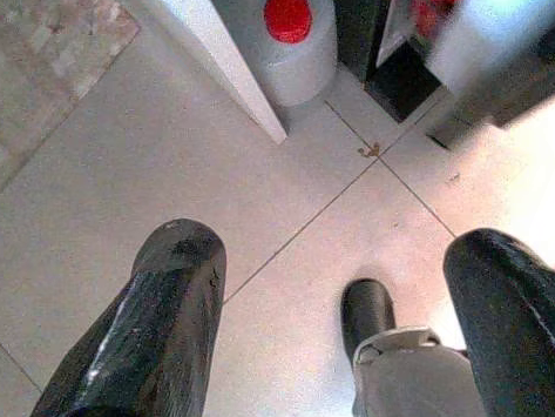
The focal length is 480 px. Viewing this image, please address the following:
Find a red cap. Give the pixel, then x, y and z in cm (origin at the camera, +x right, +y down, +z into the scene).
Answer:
[281,22], at (0.4, -17.5, 45.0)

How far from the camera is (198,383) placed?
8.1cm

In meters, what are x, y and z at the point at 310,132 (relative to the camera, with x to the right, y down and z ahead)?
(0.047, -0.106, 0.659)

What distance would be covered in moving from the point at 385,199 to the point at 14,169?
1.818ft

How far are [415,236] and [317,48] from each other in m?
0.290

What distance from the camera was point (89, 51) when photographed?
71.8 cm

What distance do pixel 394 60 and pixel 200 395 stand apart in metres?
0.585

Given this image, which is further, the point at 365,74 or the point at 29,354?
the point at 29,354

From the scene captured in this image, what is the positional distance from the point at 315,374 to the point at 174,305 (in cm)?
61.8

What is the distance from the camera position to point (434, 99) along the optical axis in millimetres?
633

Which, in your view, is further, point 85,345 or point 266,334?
point 266,334

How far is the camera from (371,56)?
0.536m

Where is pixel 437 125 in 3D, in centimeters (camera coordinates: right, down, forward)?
(21.7, -11.3, 63.0)

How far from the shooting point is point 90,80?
2.358 ft

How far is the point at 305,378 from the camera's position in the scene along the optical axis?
646mm

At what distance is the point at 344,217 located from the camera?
64.9cm

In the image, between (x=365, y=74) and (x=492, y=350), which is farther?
(x=365, y=74)

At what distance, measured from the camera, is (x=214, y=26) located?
0.938 feet
